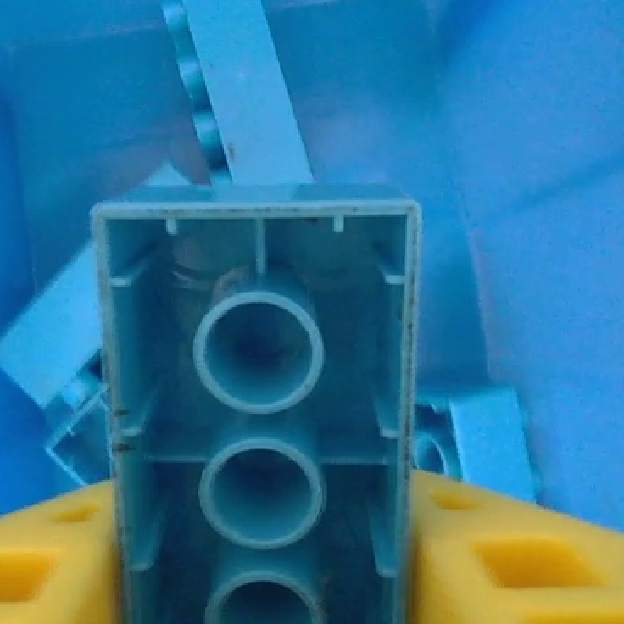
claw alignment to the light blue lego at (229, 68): 0.7 cm left; 4.4 cm up.
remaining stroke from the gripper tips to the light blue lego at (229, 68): 9.7 cm.
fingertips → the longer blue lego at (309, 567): 1.9 cm.
